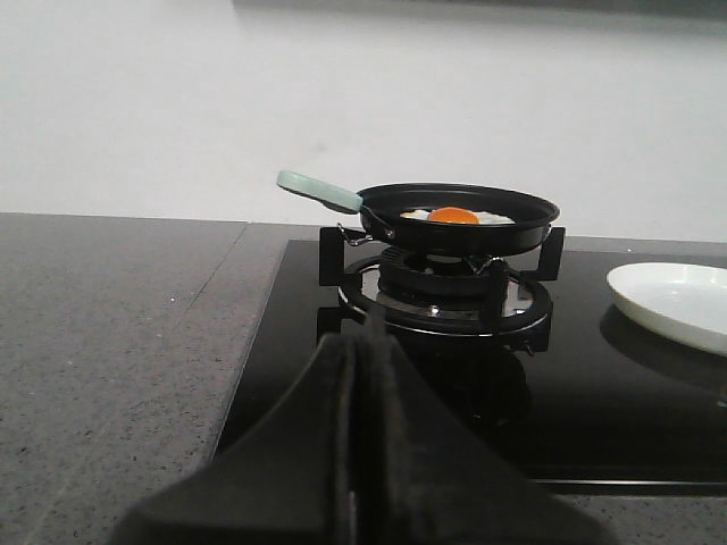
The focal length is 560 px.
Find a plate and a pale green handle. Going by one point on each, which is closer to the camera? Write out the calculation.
Plate: at (677, 300), depth ≈ 50.0 cm
Pale green handle: at (339, 199), depth ≈ 38.2 cm
Depths: 38.2 < 50.0
Closer: pale green handle
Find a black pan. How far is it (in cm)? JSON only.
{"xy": [387, 198], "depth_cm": 50.7}
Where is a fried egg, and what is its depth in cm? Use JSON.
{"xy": [450, 212], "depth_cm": 45.1}
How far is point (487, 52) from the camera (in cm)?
68.8
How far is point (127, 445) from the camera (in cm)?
27.8
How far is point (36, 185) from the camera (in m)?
0.719
